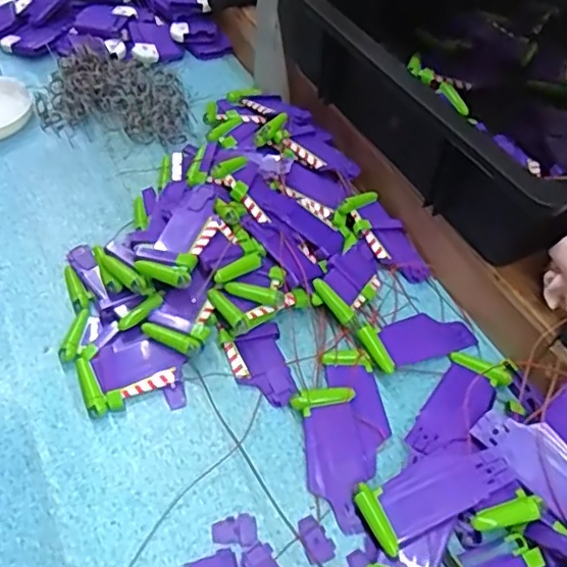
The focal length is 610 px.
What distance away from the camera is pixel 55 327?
0.457m

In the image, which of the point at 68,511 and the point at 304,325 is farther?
the point at 304,325

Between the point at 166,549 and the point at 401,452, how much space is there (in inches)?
6.31

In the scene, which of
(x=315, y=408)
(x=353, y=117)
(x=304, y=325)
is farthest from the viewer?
(x=353, y=117)

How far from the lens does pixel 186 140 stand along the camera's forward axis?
1.922 feet

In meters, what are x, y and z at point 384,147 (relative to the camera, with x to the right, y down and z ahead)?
(0.082, -0.110, 0.492)

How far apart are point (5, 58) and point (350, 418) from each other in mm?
566

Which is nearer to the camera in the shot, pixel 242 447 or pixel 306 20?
pixel 242 447

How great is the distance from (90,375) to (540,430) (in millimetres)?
296

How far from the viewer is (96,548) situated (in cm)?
37.3

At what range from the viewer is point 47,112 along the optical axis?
1.998 ft

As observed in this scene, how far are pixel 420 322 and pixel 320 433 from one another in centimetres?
12.3

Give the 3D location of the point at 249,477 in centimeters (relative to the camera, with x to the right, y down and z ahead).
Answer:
(-2.2, 12.3, 40.2)

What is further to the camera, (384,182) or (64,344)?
(384,182)

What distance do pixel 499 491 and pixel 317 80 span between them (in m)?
0.349

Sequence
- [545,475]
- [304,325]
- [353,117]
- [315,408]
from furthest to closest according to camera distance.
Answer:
[353,117], [304,325], [315,408], [545,475]

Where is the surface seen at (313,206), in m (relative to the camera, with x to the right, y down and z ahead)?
(0.025, -0.065, 0.513)

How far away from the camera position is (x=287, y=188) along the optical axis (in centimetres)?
51.5

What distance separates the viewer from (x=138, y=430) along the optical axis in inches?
16.39

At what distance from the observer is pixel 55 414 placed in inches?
16.51

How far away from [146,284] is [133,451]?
4.65 inches

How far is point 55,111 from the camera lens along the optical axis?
1.996 feet

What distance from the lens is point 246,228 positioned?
0.473m
